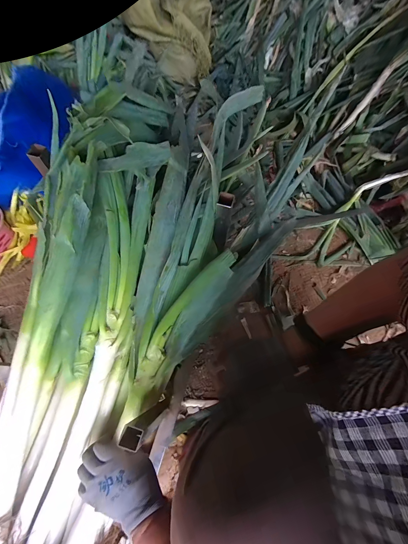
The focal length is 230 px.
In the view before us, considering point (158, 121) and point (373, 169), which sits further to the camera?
point (373, 169)

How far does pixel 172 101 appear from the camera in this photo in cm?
119.6

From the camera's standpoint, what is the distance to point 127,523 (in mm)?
276

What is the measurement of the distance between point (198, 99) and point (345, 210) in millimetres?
892

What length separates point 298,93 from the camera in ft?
3.94

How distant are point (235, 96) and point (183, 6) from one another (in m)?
1.06

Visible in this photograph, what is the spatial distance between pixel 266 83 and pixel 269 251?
1.19 metres

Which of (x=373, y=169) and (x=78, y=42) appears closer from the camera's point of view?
(x=78, y=42)

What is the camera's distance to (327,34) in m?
1.14

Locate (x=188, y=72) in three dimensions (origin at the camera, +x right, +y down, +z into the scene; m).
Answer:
(-0.073, -0.922, 1.225)

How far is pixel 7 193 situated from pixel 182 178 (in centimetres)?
72.1

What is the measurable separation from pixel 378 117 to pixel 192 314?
1.16 meters

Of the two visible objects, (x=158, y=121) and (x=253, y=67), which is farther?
(x=253, y=67)

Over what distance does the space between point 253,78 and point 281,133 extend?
370mm

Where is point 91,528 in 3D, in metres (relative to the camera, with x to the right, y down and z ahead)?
(-0.178, 0.409, 0.317)

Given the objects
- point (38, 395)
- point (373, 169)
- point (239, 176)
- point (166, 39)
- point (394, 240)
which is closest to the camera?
point (38, 395)

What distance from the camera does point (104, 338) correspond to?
14.04 inches

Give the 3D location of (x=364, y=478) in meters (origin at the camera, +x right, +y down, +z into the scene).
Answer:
(0.130, 0.168, 0.167)

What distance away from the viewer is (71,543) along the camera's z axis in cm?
28.9

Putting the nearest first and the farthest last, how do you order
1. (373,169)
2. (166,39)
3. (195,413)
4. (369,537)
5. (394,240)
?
(369,537)
(195,413)
(394,240)
(373,169)
(166,39)

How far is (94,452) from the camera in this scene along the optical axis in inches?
12.27

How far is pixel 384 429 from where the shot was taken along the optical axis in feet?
0.52

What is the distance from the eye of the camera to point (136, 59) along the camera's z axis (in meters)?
1.01
